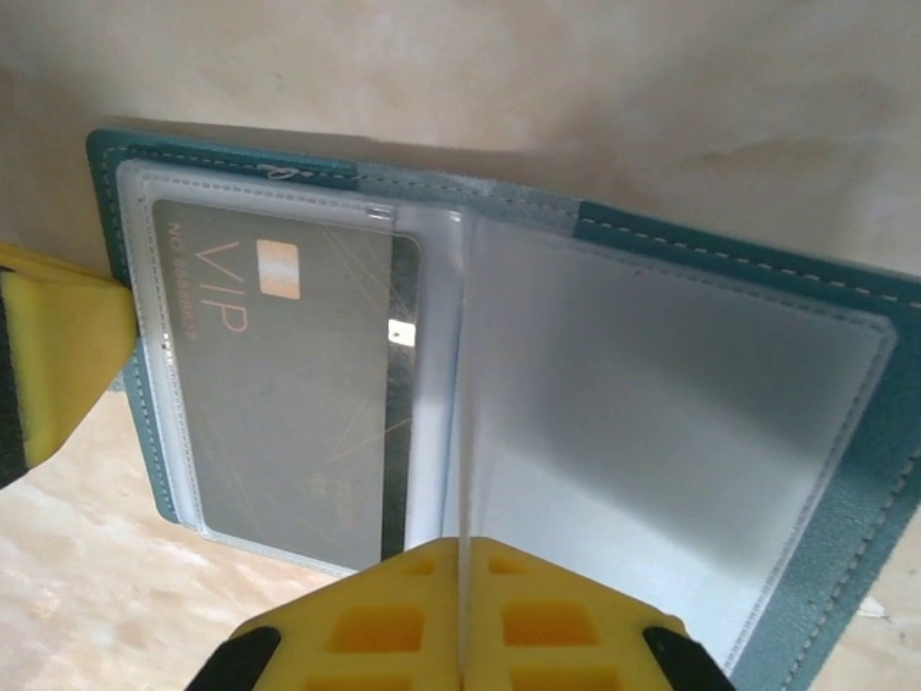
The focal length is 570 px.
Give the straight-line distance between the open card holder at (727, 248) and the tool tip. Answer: About 0.070 meters
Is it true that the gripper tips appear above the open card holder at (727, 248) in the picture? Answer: No
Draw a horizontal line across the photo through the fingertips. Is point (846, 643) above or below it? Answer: Below
